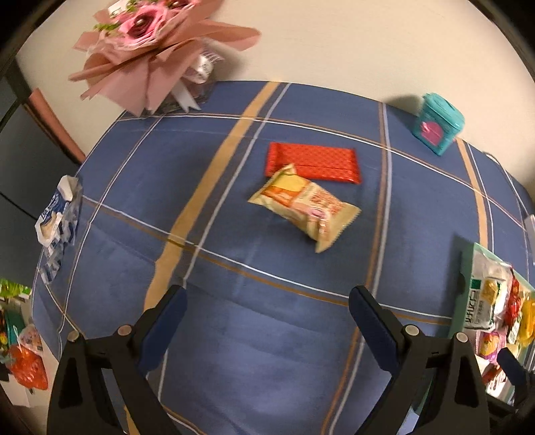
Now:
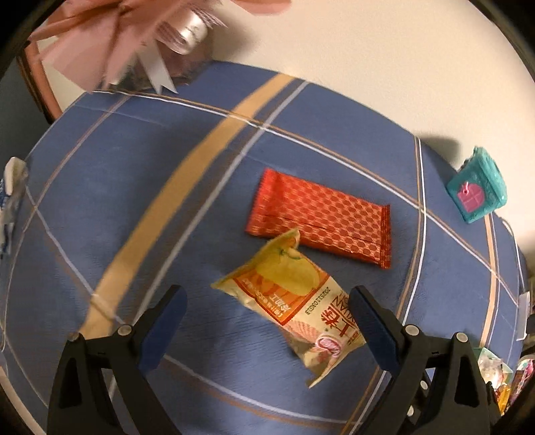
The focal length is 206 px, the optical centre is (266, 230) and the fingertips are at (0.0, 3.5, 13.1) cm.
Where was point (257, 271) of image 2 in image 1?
[272, 185]
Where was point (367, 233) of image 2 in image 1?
[340, 164]
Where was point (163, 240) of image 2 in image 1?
[214, 193]
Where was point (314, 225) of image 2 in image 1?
[304, 165]
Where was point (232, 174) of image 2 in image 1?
[250, 150]
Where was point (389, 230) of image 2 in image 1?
[355, 160]
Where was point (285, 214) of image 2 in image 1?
[286, 162]
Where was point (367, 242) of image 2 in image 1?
[341, 169]
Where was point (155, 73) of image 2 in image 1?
[183, 98]
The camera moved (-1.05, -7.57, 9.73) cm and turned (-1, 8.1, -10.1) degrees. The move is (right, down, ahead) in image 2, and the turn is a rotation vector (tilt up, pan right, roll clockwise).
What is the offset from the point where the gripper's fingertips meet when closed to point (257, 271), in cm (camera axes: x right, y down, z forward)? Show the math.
In image 1: (272, 185)
Lens distortion: small
Without the rotation = (272, 185) rotated by (1, -8.1, 10.1) degrees = (251, 180)
Shift in y = 180 - 271 = -91 px
Pixels from centre = 180 - 230 = -50 px
Depth = (focal length * move down - pixels from centre * move ahead) / shift = (206 * (-7.57) - (-50) * 9.73) / (-91) = (-1559.42 - (-486.5)) / (-91) = -1072.92 / (-91) = 11.8 cm
Right of the camera = (x - centre x) * depth / focal length = (257 - 266) * 11.8 / 206 = -0.5 cm
Down from the camera = (y - centre y) * depth / focal length = (271 - 230) * 11.8 / 206 = 2.3 cm
From the fingertips = (right, down, depth) - fingertips = (-0.5, 2.3, 11.8) - (0.0, 3.5, 13.1) = (-0.5, -1.2, -1.3) cm
If I closed now, would that point be between the fingertips? maybe
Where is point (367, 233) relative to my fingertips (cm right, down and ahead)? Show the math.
In image 1: (340, 164)
Lens distortion: too large to triangulate
Depth ~ 15.6 cm
Right of the camera ~ 8.4 cm
Down from the camera ~ 0.3 cm
From the fingertips = (right, down, depth) - fingertips = (8.4, 0.3, 15.6) - (0.0, 3.5, 13.1) = (8.4, -3.2, 2.5) cm
If I closed now, would that point be between the fingertips? no
